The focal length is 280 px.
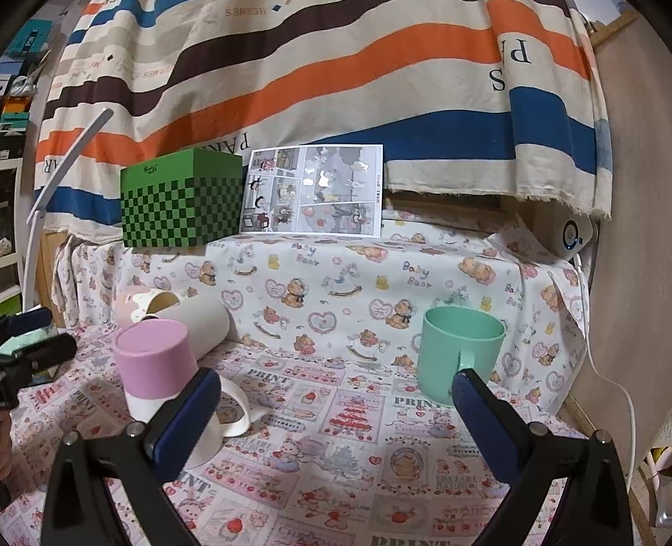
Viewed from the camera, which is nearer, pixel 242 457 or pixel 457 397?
pixel 457 397

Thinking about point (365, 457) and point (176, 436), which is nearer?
point (176, 436)

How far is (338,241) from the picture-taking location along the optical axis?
349 millimetres

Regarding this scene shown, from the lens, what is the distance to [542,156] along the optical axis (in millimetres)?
187

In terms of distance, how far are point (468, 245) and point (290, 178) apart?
11.54 inches

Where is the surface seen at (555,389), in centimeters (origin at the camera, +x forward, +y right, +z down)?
(27.8, 32.3, 16.5)

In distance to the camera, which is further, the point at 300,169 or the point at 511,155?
the point at 300,169

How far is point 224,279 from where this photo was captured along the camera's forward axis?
1.163ft

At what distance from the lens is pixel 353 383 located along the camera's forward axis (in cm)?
29.6

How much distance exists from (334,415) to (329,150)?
0.386 metres

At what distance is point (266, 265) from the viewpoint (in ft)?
1.092

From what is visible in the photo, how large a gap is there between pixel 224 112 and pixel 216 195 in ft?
0.576

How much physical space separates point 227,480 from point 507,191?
418mm

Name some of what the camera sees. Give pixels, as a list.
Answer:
- wooden panel (643, 258)

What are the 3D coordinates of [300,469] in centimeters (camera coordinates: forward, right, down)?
(17.3, -2.8, 15.3)

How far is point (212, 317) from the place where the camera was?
0.322 metres

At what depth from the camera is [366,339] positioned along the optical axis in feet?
1.103

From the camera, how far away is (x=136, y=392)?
0.138 metres
